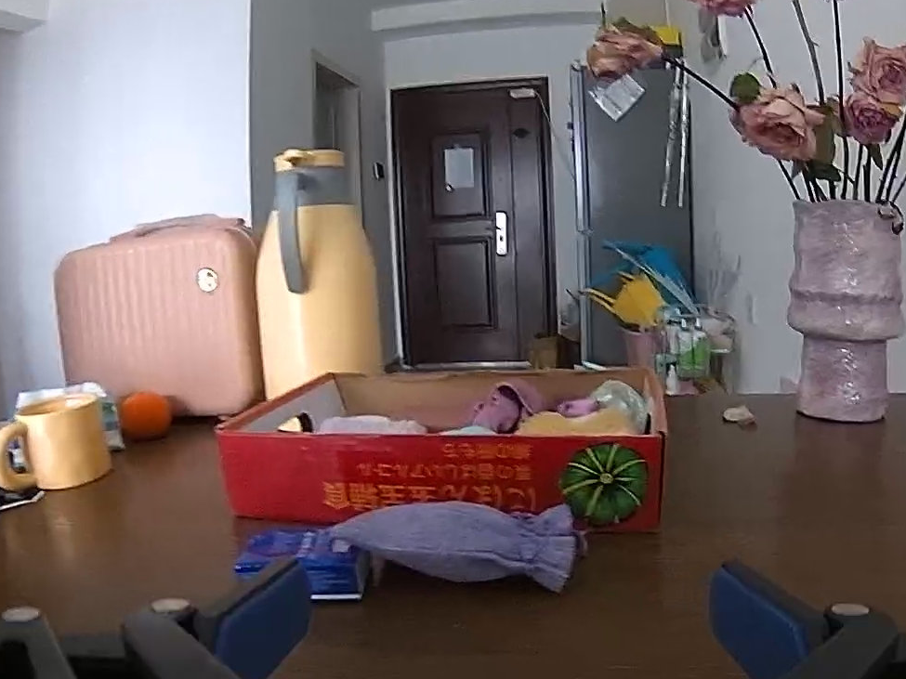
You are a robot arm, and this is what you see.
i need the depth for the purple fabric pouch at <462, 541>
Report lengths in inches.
About 14.9 in
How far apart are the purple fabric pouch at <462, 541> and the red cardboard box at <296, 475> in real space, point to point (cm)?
About 17.1 cm
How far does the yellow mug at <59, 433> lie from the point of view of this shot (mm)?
About 564 mm
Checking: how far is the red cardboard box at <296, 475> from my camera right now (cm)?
About 48.7 cm
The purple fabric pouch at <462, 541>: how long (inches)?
About 5.2 in
